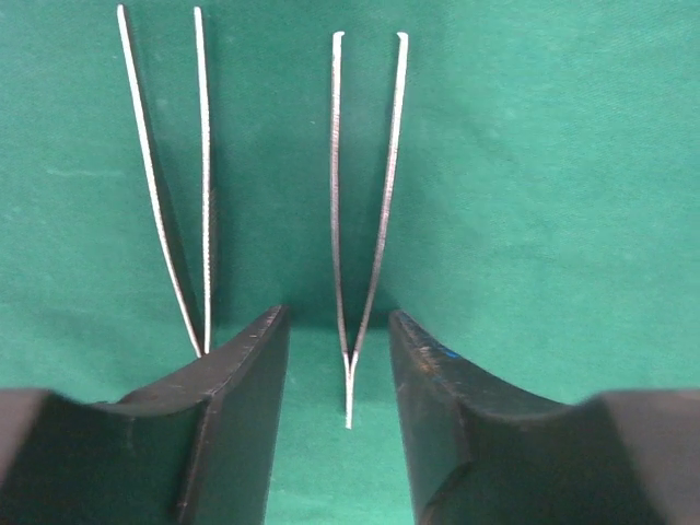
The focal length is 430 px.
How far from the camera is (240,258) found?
0.140 meters

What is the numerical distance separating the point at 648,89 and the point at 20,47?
0.550ft

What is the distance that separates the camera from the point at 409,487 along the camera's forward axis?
9.8cm

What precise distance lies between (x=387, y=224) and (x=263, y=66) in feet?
0.187

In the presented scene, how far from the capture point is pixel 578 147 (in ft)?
0.391

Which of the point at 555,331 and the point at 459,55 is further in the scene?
the point at 555,331

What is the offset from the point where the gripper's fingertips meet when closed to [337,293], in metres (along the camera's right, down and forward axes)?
(0.000, -0.009, -0.005)

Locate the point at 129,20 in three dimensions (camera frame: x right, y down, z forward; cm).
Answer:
(-5.5, -6.4, 11.0)

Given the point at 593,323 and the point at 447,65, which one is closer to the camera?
the point at 447,65

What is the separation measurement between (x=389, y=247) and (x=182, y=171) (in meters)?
0.067

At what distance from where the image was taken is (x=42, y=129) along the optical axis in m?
0.124

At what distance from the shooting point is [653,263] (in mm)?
134

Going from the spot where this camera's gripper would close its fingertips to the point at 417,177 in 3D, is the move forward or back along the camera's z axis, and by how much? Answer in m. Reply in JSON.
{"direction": "back", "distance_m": 0.024}

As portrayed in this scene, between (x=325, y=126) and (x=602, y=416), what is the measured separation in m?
0.104

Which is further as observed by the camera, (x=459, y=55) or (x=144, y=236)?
(x=144, y=236)

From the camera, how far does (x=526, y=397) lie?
74 mm

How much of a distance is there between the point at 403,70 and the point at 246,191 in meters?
0.056

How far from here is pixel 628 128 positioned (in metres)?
0.116

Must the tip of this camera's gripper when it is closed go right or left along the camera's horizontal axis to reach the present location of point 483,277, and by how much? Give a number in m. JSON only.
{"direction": "right", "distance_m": 0.048}

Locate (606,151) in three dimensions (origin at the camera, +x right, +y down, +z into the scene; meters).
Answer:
(0.075, -0.032, 0.119)

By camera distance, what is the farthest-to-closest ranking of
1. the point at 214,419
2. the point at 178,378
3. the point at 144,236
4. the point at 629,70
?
the point at 144,236 > the point at 629,70 > the point at 178,378 > the point at 214,419

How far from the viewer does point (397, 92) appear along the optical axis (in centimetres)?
11.5

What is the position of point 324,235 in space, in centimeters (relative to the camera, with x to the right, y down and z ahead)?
(-0.5, -1.0, 13.5)

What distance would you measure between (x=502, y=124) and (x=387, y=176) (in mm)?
34

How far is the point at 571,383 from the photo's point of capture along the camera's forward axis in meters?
0.158

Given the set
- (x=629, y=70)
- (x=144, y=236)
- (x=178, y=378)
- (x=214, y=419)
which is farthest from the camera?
(x=144, y=236)

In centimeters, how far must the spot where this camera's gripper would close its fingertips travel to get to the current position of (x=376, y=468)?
8.0
